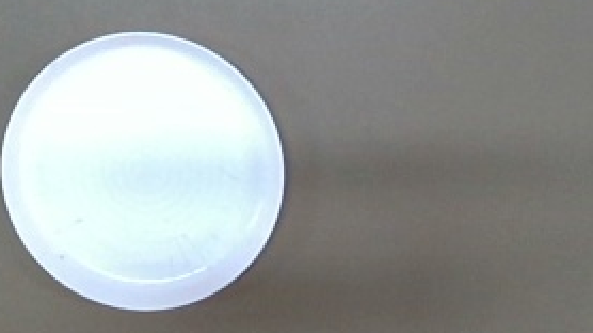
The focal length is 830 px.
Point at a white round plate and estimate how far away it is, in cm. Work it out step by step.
Pixel: (141, 169)
Edges: (1, 171), (284, 171)
Span in the image = 284 − 1 = 283 px
True span ≈ 18.8 cm
Depth = focal length × true span ÷ span in the image = 830 × 18.8 ÷ 283 = 55.1 cm
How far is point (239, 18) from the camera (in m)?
0.538
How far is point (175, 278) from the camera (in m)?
0.562
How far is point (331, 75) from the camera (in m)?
0.545
